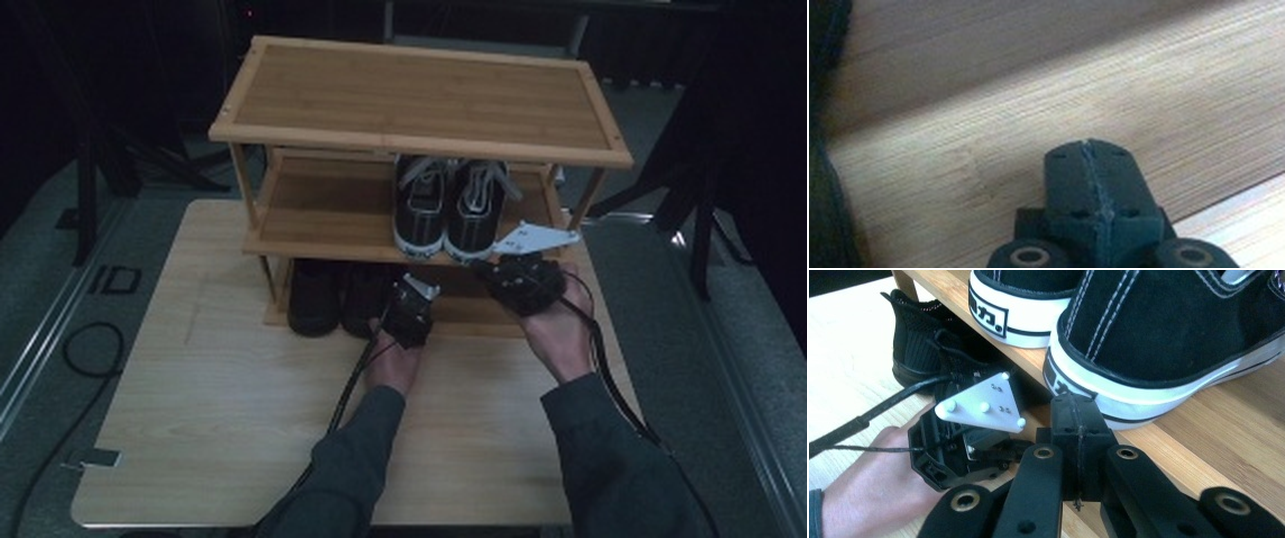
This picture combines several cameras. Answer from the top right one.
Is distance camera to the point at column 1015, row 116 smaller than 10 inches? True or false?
True
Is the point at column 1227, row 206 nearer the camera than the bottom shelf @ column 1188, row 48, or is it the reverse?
point at column 1227, row 206
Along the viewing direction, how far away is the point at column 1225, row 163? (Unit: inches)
4.8
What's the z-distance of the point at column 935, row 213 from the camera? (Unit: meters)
0.115
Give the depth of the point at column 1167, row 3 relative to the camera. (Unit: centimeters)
15.3
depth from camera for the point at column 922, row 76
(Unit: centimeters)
13.8
